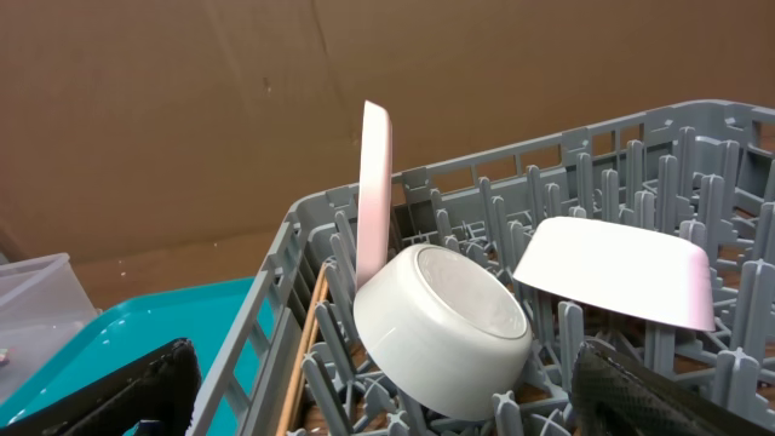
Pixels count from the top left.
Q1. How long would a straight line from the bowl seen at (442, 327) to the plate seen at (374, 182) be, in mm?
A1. 113 mm

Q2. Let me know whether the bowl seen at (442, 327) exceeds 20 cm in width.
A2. no

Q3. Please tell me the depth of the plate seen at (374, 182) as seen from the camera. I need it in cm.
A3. 28.0 cm

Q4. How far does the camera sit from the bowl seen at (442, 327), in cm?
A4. 21.7 cm

